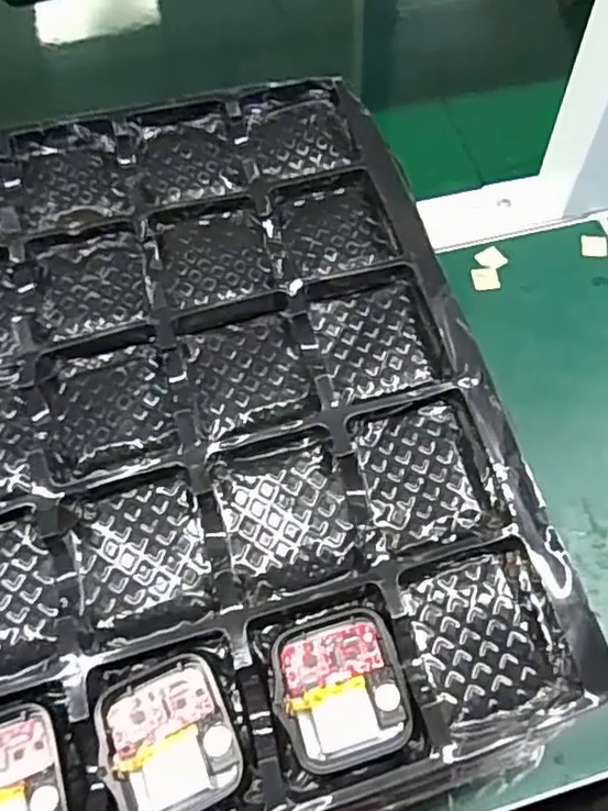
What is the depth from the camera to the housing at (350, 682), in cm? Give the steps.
Opposite edges: (320, 621), (366, 762)
True size parallel to the image plane ≈ 4.6 cm
Apparent size = √((366 − 320)² + (762 − 621)²) = 148 px
Focal length ≈ 670 px
Depth = focal length × true size ÷ apparent size = 670 × 4.6 ÷ 148 = 20.8 cm
